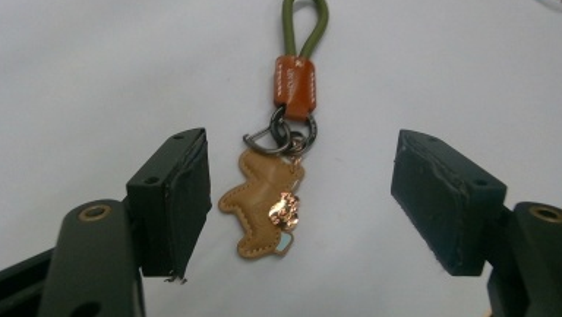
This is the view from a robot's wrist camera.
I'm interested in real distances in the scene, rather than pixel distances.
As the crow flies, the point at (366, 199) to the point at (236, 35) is 13 cm.
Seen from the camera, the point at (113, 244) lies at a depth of 6 cm.
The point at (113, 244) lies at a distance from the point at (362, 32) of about 21 cm.
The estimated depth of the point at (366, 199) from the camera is 17 cm.
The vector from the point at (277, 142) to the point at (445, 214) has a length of 11 cm.
